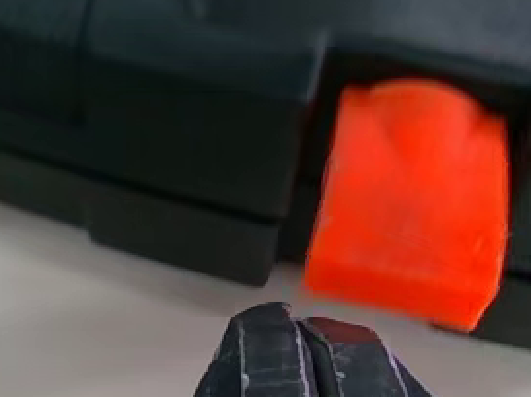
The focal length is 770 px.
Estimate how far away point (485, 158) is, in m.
0.12
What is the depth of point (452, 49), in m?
0.12
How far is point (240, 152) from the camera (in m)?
0.13
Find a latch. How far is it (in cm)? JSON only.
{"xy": [411, 201], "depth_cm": 11.3}
